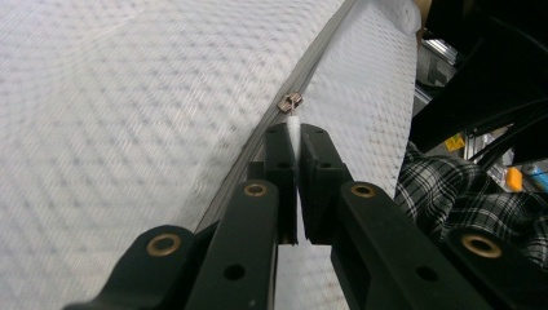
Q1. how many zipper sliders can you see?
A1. There is one zipper slider in view.

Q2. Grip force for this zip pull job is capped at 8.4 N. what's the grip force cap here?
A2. The grip force cap is 8.4 N.

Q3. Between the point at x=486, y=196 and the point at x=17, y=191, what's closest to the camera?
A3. point at x=17, y=191

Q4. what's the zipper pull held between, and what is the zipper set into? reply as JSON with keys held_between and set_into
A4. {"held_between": "black gripper fingers", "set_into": "white textured fabric"}

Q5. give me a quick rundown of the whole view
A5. A black two-fingered gripper reaches in from the bottom toward a metal slider on a grey zip line. The line runs diagonally across white, dimpled fabric that fills most of the view. Off to the right there's black and white checked cloth, with a dark, cluttered background behind it.

